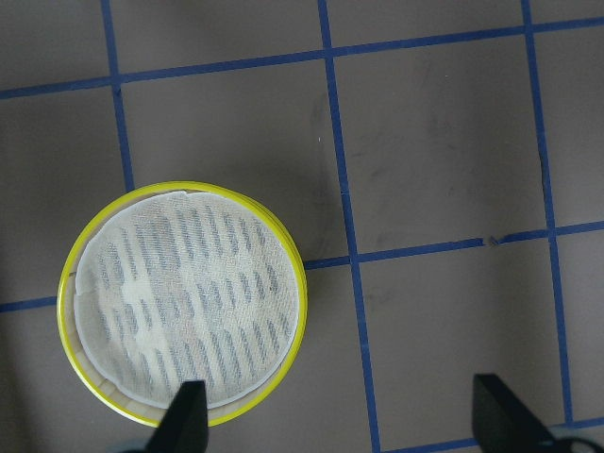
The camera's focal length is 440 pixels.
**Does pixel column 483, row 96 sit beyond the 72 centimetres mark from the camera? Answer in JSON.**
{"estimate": false}

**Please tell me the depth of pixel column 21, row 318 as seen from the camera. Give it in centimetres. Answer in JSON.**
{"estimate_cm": 49.7}

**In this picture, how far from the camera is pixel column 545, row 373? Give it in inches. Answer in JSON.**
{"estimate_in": 20.7}

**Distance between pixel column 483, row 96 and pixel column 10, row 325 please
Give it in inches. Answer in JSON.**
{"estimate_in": 23.9}

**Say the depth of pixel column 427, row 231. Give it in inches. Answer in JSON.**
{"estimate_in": 20.2}

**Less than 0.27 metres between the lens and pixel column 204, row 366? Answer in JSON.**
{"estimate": false}

